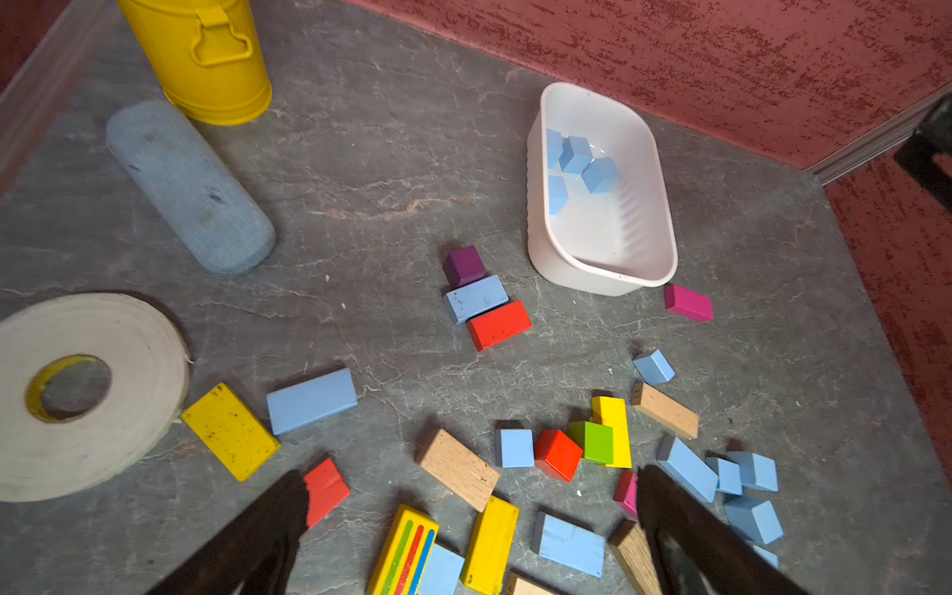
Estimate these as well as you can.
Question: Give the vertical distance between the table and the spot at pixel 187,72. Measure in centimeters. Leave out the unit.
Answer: 5.3

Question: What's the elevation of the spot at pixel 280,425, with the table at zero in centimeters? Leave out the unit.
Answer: 1.6

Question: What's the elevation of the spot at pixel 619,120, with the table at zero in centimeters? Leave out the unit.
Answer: 5.2

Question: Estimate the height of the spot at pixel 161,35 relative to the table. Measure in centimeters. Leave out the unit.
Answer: 8.0

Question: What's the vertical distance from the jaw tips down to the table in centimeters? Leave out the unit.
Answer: 20.4

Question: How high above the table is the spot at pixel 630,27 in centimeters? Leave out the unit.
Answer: 8.6

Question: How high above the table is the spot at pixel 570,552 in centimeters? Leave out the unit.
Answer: 1.5

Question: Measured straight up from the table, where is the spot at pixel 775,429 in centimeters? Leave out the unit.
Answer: 0.0

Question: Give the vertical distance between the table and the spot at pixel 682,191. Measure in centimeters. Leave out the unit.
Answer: 0.0

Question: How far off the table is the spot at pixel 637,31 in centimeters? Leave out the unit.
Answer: 8.5

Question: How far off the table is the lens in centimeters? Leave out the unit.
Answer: 30.6

